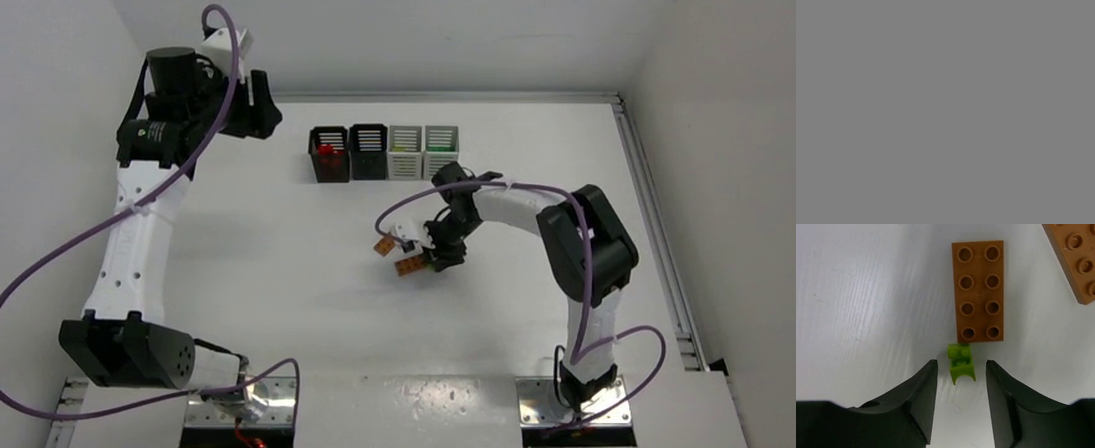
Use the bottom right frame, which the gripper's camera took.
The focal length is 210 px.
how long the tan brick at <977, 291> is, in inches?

2.4 inches.

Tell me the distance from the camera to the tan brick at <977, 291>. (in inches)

5.2 inches.

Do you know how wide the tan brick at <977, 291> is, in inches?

1.2 inches.

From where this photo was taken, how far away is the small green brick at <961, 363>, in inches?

5.7 inches.

